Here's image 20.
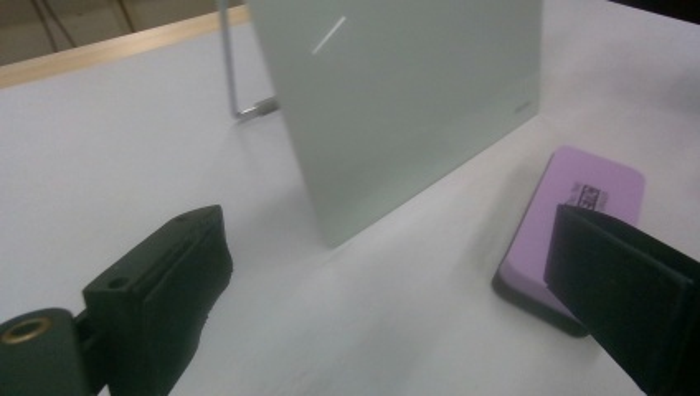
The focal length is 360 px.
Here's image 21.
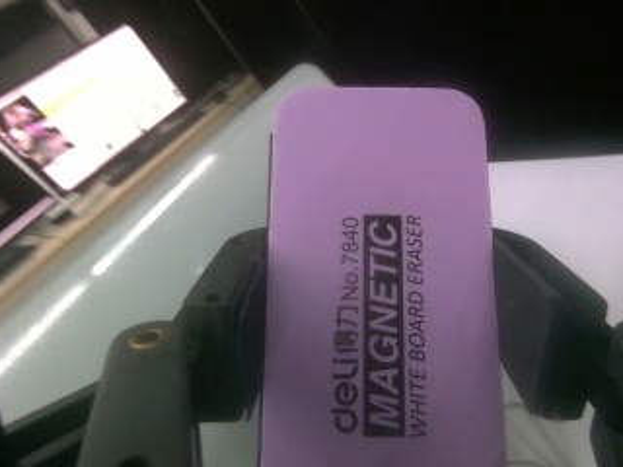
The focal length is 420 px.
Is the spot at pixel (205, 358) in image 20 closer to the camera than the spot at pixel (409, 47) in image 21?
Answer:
yes
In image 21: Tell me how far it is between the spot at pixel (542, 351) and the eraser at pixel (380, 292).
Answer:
2.9 centimetres
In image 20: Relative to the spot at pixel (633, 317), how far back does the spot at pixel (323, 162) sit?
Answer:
11.5 centimetres
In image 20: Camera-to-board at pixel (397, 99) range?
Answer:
20.0 centimetres
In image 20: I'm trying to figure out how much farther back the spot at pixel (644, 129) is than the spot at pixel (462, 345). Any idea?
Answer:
11.5 centimetres
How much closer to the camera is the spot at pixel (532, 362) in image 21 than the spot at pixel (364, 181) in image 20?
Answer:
13.3 centimetres
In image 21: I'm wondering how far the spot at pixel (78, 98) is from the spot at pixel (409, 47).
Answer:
116.2 centimetres
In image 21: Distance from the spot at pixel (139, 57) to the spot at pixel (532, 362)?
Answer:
164.9 centimetres
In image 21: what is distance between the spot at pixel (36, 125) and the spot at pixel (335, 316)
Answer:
156.0 centimetres
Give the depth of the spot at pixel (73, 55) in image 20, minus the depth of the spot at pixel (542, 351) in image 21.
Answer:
37.5 centimetres
